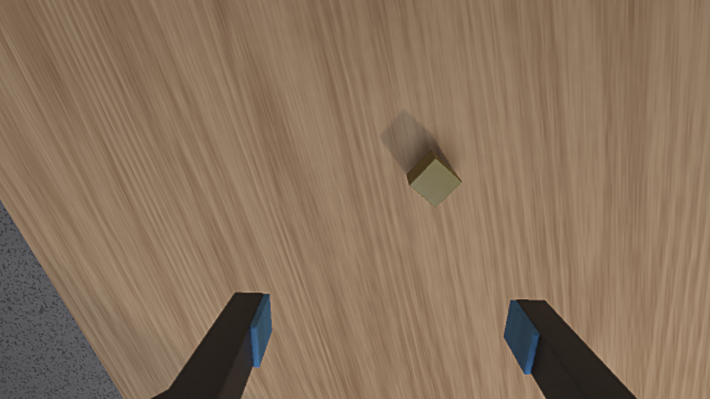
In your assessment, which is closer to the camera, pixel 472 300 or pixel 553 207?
pixel 553 207

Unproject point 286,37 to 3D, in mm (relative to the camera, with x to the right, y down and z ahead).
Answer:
(-39, -93, 203)

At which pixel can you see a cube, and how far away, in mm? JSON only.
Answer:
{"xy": [433, 178], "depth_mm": 205}

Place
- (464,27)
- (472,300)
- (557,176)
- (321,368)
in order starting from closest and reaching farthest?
1. (464,27)
2. (557,176)
3. (472,300)
4. (321,368)

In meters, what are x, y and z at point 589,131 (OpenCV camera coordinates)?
(0.139, -0.041, 0.211)

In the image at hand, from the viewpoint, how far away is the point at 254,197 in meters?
0.24

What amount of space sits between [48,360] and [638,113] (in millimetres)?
2095

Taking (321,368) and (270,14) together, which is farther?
(321,368)

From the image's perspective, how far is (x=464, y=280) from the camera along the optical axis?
252 mm

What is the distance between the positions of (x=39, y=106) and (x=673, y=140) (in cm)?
39.0

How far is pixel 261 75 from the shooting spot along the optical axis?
0.21m

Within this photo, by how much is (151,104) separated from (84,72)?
4.2 cm

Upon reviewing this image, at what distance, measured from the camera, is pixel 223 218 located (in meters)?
0.25

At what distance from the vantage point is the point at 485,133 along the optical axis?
215mm

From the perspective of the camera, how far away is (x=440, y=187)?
0.677ft

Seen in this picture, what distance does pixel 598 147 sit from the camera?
8.44 inches

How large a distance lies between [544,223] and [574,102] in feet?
0.25

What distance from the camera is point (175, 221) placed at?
248 millimetres
